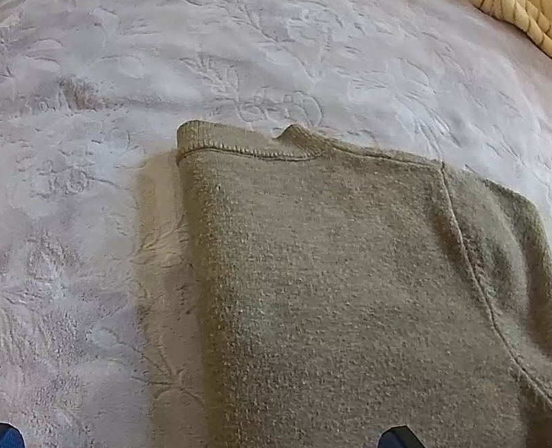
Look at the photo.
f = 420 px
1. Is the point at x=46, y=413 nearer to the camera than the point at x=163, y=58, or the other way round?
the point at x=46, y=413
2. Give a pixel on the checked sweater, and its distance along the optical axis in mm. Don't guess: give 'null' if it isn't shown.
null
3. Where in the image can you see the olive-green knit sweater? Don't guess: give 'null' if it isn't shown.
x=351, y=358
